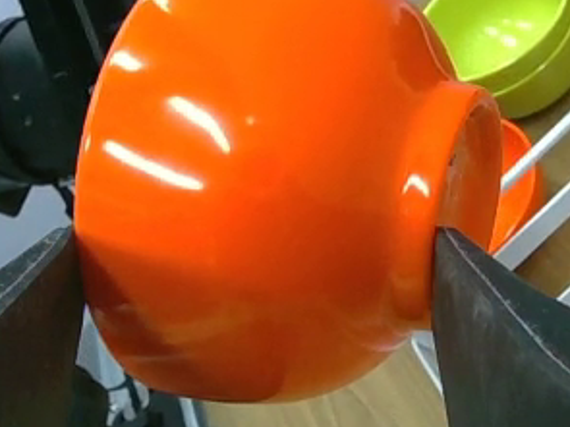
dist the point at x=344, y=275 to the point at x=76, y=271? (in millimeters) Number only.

48

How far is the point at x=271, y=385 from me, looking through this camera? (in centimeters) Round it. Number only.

15

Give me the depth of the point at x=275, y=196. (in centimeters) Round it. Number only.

13

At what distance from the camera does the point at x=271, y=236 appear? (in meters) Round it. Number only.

0.13

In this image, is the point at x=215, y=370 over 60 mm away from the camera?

Yes.

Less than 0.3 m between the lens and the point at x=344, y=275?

Yes.

